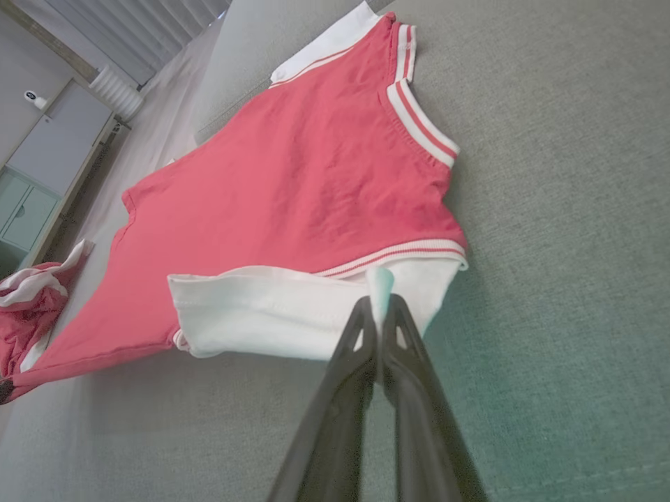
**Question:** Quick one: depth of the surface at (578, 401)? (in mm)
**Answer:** Around 126 mm.

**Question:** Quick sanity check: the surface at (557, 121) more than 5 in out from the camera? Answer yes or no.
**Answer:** Yes.

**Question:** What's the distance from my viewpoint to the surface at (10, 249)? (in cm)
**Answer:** That's 201.1 cm.

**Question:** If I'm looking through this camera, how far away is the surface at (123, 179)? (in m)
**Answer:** Somewhere near 2.350 m.

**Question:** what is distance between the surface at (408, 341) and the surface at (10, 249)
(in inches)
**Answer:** The distance is about 103.1 in.

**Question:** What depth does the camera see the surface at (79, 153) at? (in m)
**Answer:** Around 2.585 m.

